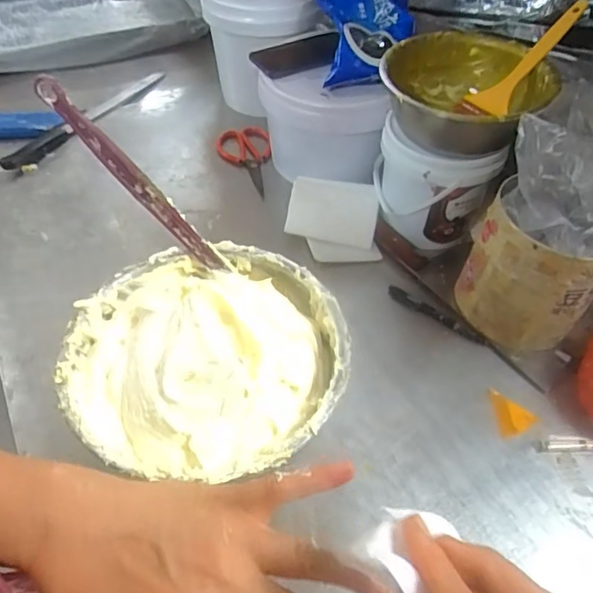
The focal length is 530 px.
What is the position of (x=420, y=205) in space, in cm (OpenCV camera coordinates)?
(16.2, -11.9, 69.2)

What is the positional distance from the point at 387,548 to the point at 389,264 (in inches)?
21.42

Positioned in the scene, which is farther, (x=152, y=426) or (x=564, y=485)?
(x=564, y=485)

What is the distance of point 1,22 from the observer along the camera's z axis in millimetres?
1301

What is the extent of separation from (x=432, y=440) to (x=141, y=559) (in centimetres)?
39.7

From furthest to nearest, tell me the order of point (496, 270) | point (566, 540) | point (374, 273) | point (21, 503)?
point (374, 273) > point (496, 270) > point (566, 540) > point (21, 503)

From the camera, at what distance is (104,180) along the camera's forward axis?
84.8cm

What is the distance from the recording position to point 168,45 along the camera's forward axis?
1.219 metres

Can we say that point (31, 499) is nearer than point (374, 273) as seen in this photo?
Yes

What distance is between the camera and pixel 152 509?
0.874ft

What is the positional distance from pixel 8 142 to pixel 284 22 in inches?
20.92

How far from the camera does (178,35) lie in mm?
1219

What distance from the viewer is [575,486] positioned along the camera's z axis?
21.38 inches

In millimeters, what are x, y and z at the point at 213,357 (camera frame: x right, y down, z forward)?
(-76, 56, 487)

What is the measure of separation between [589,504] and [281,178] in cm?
61.5

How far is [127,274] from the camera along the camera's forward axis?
580 millimetres

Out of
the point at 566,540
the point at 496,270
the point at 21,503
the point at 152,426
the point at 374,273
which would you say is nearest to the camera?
the point at 21,503

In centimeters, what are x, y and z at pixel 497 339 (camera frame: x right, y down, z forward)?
(24.4, 5.3, 64.2)

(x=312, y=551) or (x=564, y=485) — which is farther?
(x=564, y=485)

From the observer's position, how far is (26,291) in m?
0.715

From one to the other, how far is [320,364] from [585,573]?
1.028ft

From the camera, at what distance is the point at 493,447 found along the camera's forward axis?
1.883ft

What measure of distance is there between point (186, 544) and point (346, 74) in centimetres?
65.8
